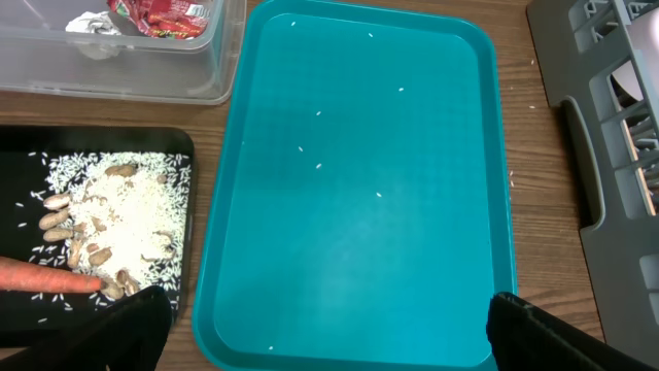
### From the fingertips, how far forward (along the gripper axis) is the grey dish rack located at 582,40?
33.9 centimeters

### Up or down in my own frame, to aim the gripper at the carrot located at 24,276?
down

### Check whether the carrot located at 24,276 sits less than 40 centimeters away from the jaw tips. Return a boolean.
true

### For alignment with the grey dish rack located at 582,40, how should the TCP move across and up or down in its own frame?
right: 28.4 centimeters / up: 5.5 centimeters

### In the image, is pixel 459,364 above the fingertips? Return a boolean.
false

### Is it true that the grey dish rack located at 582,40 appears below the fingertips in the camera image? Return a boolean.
false

